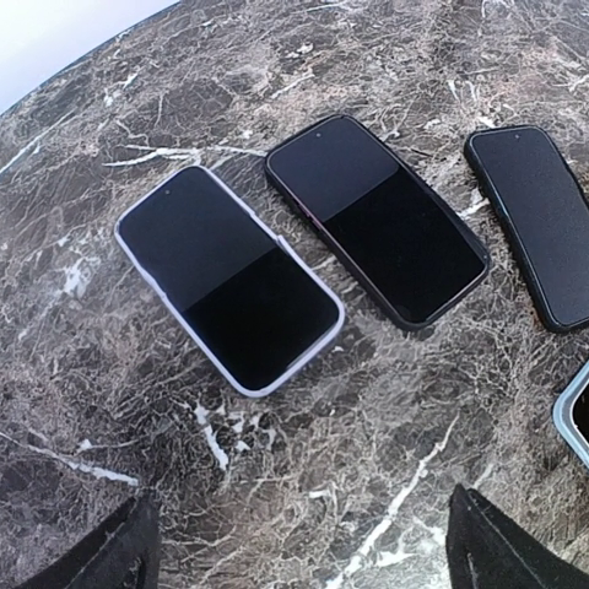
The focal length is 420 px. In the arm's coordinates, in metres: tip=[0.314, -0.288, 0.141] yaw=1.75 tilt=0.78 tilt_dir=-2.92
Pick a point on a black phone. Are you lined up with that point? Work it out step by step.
Black phone: pixel (406, 246)
Going straight down, the gripper lands at: (313, 482)
Offset right in the picture ≈ 0.058 m
Offset up in the picture ≈ 0.131 m
Picture right, in the arm's axes = (cos(yaw), sin(yaw)) = (cos(1.75), sin(1.75)) = (-0.178, 0.984)
Picture up, in the arm's axes = (-sin(yaw), cos(yaw)) = (-0.984, -0.178)
Move = offset right × picture right + offset up × picture up = 0.058 × (-0.178, 0.984) + 0.131 × (-0.984, -0.178) = (-0.139, 0.034) m
Goal = tip + move = (0.314, -0.288) + (-0.139, 0.034) = (0.175, -0.254) m
Distance to move = √((-0.139)² + 0.034²) = 0.143 m
Lined up (within 0.02 m)? 0.143 ≥ 0.02, so no
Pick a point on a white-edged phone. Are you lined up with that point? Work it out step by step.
White-edged phone: pixel (232, 281)
Going straight down, the gripper lands at: (313, 482)
Offset right in the picture ≈ -0.044 m
Offset up in the picture ≈ 0.112 m
Picture right, in the arm's axes = (cos(yaw), sin(yaw)) = (cos(1.75), sin(1.75)) = (-0.178, 0.984)
Picture up, in the arm's axes = (-sin(yaw), cos(yaw)) = (-0.984, -0.178)
Move = offset right × picture right + offset up × picture up = -0.044 × (-0.178, 0.984) + 0.112 × (-0.984, -0.178) = (-0.102, -0.063) m
Goal = tip + move = (0.314, -0.288) + (-0.102, -0.063) = (0.212, -0.351) m
Distance to move = √((-0.102)² + (-0.063)²) = 0.120 m
Lined up (within 0.02 m)? 0.120 ≥ 0.02, so no
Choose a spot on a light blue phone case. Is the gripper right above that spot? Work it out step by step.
Light blue phone case: pixel (562, 411)
Going straight down, the gripper lands at: (313, 482)
Offset right in the picture ≈ 0.140 m
Offset up in the picture ≈ 0.025 m
Picture right, in the arm's axes = (cos(yaw), sin(yaw)) = (cos(1.75), sin(1.75)) = (-0.178, 0.984)
Picture up, in the arm's axes = (-sin(yaw), cos(yaw)) = (-0.984, -0.178)
Move = offset right × picture right + offset up × picture up = 0.140 × (-0.178, 0.984) + 0.025 × (-0.984, -0.178) = (-0.050, 0.133) m
Goal = tip + move = (0.314, -0.288) + (-0.050, 0.133) = (0.264, -0.155) m
Distance to move = √((-0.050)² + 0.133²) = 0.142 m
Lined up (within 0.02 m)? 0.142 ≥ 0.02, so no
